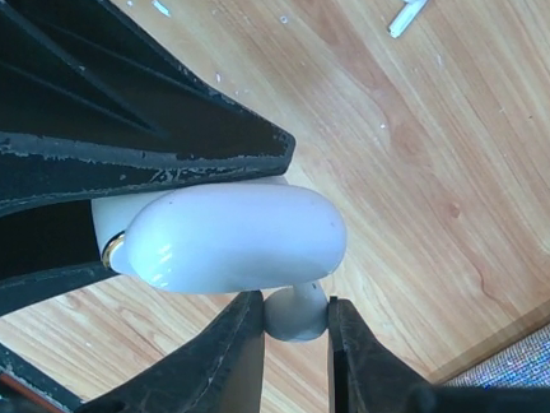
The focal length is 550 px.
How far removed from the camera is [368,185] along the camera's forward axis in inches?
11.26

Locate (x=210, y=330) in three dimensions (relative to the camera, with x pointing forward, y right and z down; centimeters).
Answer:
(11.0, -1.3, 2.5)

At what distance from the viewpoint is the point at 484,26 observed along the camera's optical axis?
24.8 centimetres

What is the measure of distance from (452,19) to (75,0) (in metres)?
0.174

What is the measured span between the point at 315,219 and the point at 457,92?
17.5cm

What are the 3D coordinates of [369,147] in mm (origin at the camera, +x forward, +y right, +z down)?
(277, 49, -30)

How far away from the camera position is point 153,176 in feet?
0.397

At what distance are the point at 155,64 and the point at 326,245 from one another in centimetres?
6.5

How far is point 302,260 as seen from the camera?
11.8 cm

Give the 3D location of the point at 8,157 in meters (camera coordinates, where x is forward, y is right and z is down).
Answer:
(0.099, -0.046, -0.008)

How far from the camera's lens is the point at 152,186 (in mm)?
124

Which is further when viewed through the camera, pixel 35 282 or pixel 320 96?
pixel 320 96

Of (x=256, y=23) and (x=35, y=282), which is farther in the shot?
(x=256, y=23)

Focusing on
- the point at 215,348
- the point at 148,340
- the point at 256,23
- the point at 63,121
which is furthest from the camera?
the point at 148,340

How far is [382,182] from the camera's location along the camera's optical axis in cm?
28.5

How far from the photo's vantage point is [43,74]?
125 millimetres

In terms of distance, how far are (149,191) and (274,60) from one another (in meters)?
0.151

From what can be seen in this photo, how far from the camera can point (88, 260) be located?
0.445 feet

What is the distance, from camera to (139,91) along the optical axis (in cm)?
13.6

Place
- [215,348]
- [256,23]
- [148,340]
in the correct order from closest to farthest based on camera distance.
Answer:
[215,348]
[256,23]
[148,340]

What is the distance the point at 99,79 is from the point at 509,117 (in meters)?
0.212

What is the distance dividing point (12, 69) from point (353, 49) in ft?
0.545

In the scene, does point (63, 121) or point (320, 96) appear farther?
point (320, 96)
